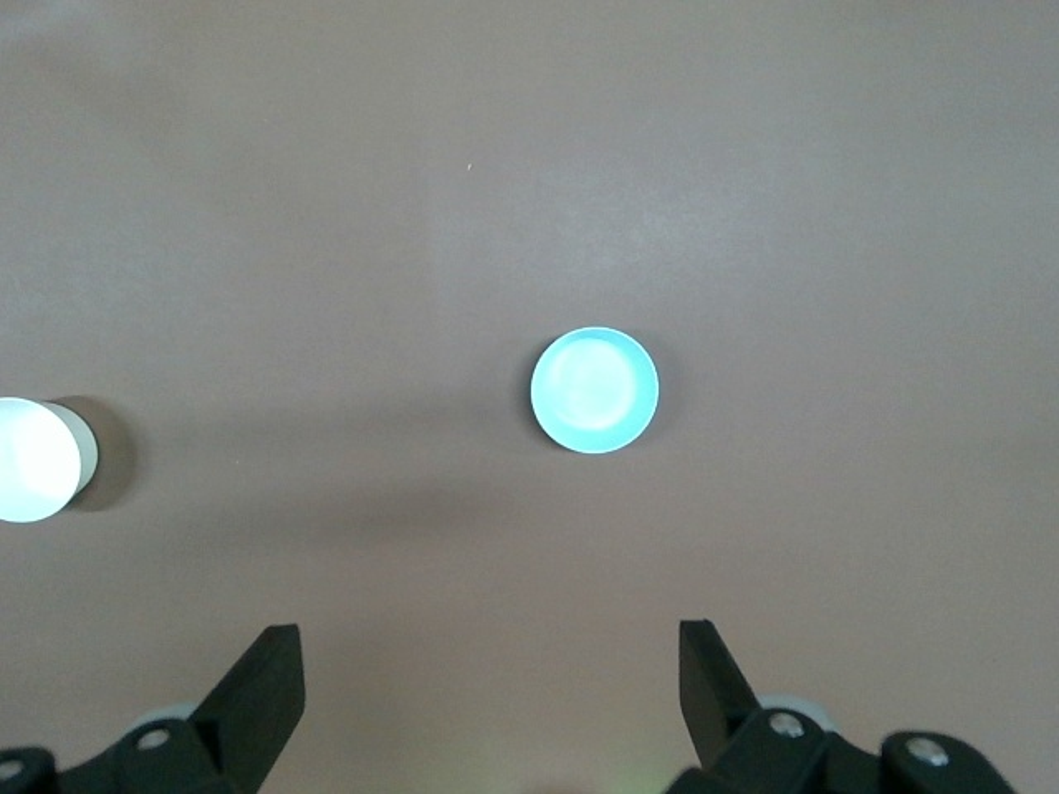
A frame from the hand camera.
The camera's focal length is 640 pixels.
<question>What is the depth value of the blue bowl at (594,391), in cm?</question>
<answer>63.9 cm.</answer>
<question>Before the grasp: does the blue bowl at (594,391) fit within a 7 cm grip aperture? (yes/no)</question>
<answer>No.</answer>
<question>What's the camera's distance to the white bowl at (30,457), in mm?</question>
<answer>610 mm.</answer>
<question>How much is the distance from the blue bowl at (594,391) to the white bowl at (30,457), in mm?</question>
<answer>549 mm.</answer>
